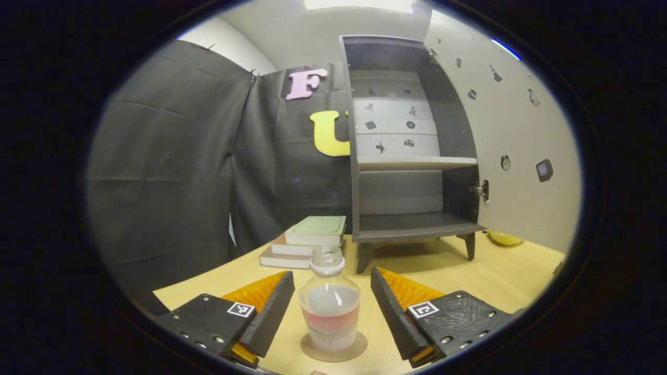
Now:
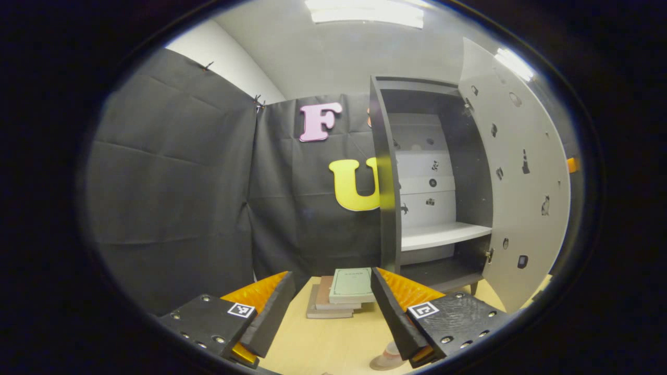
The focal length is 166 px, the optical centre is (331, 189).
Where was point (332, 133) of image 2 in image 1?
[316, 91]
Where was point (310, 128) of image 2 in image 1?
[296, 89]
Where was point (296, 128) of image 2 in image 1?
[283, 90]
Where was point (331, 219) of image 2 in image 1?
[309, 163]
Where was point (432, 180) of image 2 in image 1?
[410, 122]
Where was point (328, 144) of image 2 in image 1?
[311, 100]
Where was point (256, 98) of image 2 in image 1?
[252, 71]
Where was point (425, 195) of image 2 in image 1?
[403, 135]
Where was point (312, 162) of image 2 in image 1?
[295, 115]
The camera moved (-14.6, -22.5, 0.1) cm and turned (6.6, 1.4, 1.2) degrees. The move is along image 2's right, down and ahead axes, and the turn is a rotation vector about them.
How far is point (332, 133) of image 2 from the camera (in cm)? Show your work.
In image 1: (316, 91)
Lens distortion: too large to triangulate
Depth by eye ≈ 100.9 cm
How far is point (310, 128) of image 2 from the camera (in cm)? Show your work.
In image 1: (296, 89)
Lens distortion: too large to triangulate
Depth by eye ≈ 102.9 cm
